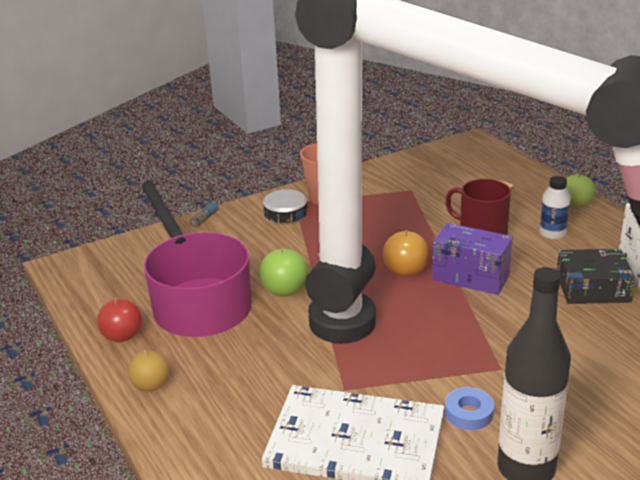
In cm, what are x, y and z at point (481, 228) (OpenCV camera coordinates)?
(28.9, -2.1, 164.3)

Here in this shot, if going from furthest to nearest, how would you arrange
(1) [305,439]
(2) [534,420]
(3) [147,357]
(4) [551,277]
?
(3) [147,357] > (1) [305,439] > (2) [534,420] > (4) [551,277]

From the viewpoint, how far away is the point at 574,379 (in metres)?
1.347

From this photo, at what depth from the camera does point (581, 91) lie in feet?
3.538

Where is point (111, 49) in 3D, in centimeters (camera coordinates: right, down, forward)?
(-89.8, -82.0, 396.0)

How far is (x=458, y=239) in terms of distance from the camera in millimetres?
1537

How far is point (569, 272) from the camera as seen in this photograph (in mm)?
1497

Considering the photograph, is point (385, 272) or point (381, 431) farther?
point (385, 272)

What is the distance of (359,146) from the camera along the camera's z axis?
4.261 ft

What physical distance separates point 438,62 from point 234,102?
8.920ft

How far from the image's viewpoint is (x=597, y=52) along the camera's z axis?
3737mm

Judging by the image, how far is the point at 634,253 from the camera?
1526mm

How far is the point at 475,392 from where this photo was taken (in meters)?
1.303

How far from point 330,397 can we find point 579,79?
55.6 centimetres

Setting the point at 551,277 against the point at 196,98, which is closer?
the point at 551,277

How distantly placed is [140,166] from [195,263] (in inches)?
80.97

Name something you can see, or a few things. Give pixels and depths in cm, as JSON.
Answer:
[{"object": "pot", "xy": [196, 270], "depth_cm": 159.5}]

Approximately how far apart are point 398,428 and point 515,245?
54.0cm
